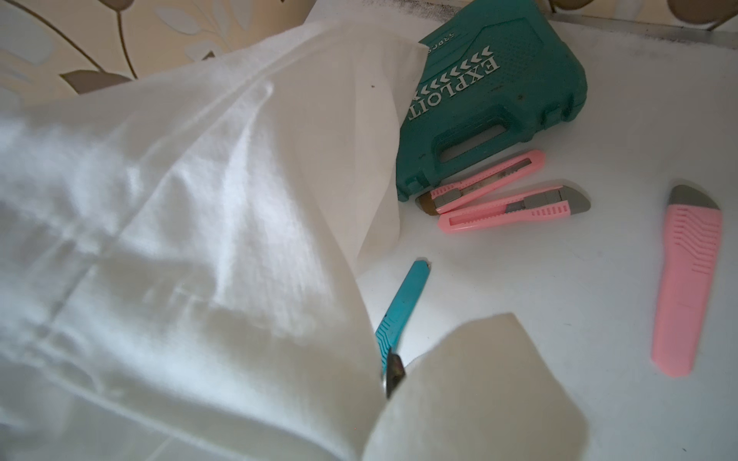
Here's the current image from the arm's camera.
Operator: please estimate depth for the spot at x=664, y=417
Give it in inches.
Robot: 8.7 inches
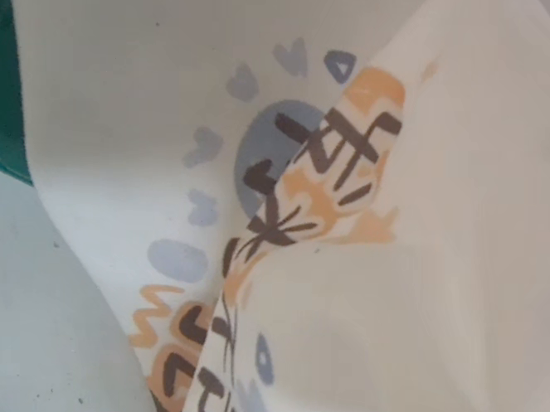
Operator: please estimate depth for the spot at x=34, y=108
Give it in inches.
Robot: 7.8 inches
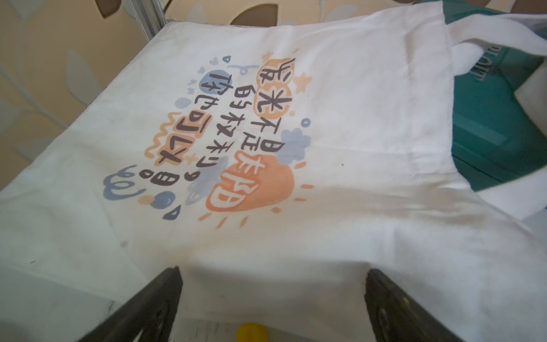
Operator: please estimate depth for the spot at x=409, y=161
Give it in inches.
Robot: 6.1 inches
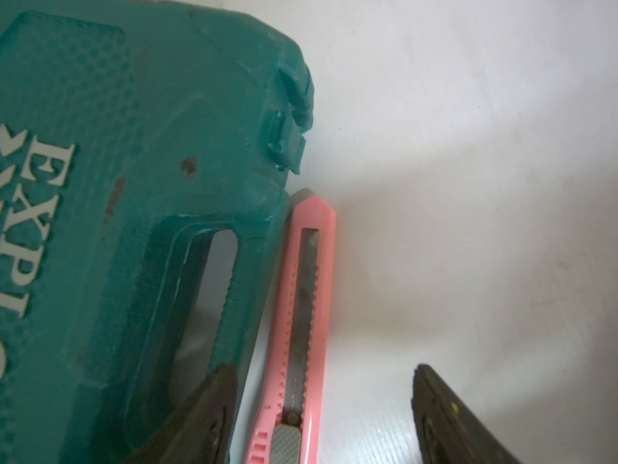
Operator: please estimate depth for the spot at x=605, y=179
Give it in inches.
Robot: 4.7 inches
